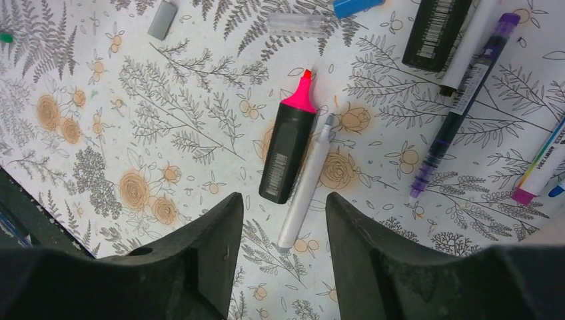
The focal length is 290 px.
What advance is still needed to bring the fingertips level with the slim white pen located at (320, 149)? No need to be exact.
0.06 m.
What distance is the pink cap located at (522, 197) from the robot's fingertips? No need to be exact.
0.14 m.
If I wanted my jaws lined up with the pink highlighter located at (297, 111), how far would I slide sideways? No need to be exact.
Right by 0.01 m.
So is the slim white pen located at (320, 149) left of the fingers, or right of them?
Right.
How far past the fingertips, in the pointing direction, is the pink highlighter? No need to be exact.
0.07 m.
